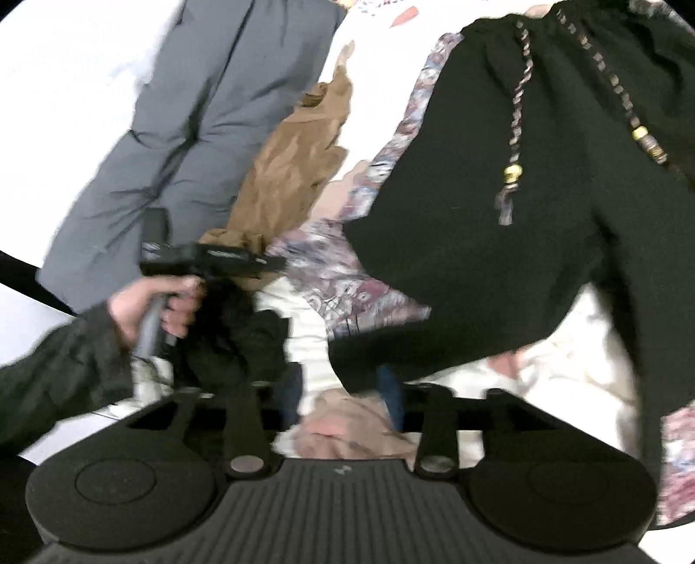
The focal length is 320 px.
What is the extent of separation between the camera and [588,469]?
0.044 m

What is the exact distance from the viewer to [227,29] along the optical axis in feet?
1.648

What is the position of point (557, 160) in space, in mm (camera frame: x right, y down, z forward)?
(190, -121, 228)

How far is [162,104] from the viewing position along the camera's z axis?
554mm

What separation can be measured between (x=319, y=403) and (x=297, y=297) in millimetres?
183

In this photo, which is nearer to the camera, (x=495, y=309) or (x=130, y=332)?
(x=495, y=309)

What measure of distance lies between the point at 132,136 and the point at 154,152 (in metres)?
0.094

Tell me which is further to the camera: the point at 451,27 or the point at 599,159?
the point at 451,27

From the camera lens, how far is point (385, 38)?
485 mm

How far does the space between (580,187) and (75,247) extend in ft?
3.265

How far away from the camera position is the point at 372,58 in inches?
20.36

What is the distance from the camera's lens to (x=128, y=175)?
0.603 metres

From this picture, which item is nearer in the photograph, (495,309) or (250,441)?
(250,441)

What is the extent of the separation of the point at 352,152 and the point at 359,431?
40.7cm

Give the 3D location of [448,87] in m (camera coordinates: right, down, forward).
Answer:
(0.131, -0.265, 0.337)

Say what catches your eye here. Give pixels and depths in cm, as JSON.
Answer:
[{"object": "black garment", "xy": [500, 182], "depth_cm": 27.3}, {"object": "grey garment", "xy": [196, 130], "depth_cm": 61.1}, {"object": "white bear-print garment", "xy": [343, 416], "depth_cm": 31.7}]

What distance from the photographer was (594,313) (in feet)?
0.600

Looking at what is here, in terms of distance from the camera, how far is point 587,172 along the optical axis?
201mm
